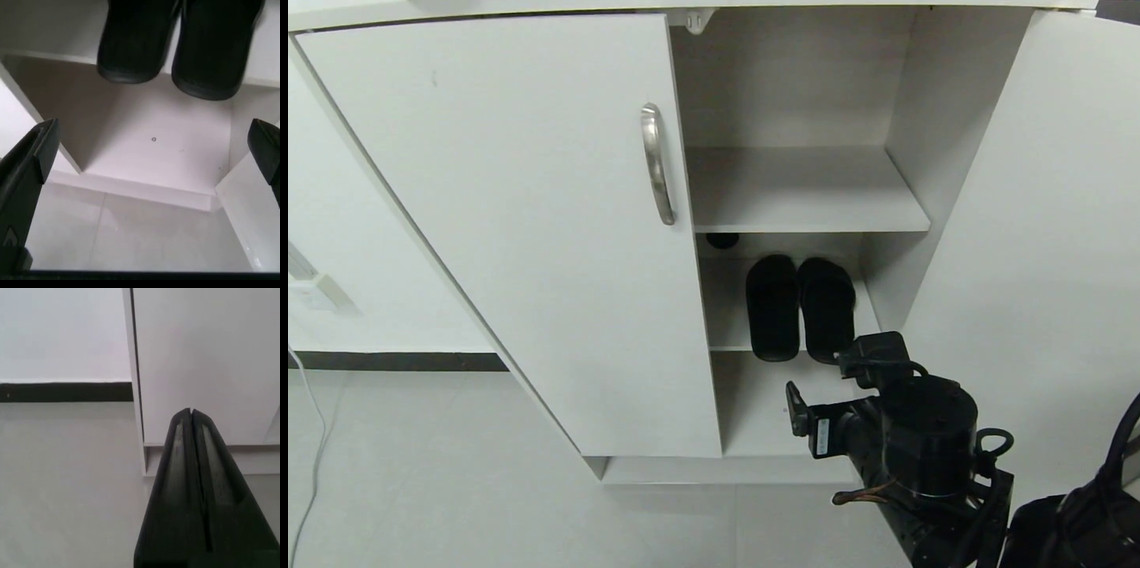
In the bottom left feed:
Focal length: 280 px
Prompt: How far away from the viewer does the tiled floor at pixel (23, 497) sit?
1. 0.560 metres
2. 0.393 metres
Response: 1. 0.560 metres

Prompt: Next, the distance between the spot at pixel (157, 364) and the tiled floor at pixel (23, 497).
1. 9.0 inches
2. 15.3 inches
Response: 2. 15.3 inches

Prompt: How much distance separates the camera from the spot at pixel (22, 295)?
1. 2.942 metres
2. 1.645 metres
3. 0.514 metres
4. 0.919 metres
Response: 3. 0.514 metres

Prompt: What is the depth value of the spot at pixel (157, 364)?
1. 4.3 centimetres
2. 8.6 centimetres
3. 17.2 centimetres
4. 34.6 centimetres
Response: 4. 34.6 centimetres

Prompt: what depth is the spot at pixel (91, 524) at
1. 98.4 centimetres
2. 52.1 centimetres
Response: 2. 52.1 centimetres

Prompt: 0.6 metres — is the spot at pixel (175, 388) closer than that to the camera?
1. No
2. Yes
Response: 2. Yes

